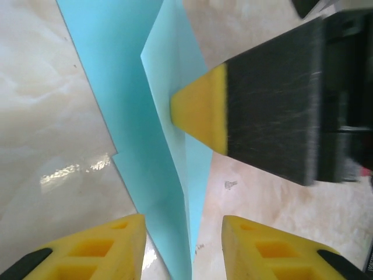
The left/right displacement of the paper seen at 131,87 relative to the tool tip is 3.2 centimetres left.
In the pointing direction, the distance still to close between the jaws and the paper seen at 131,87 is 6.8 centimetres.
